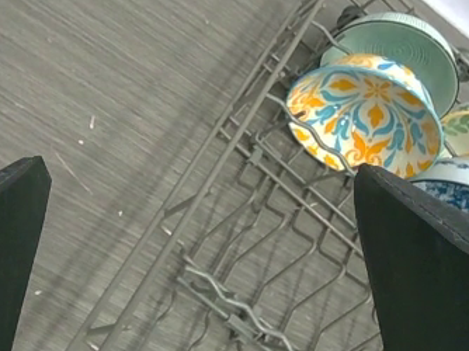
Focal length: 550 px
- Give the along-axis distance from the fingertip plane to the blue floral bowl at (x=468, y=183). I need it in millimeters.
- 137 mm
- For the blue floral bowl at (x=468, y=183), what's the left/right correction for the gripper? I need it in millimeters.
- 196 mm right
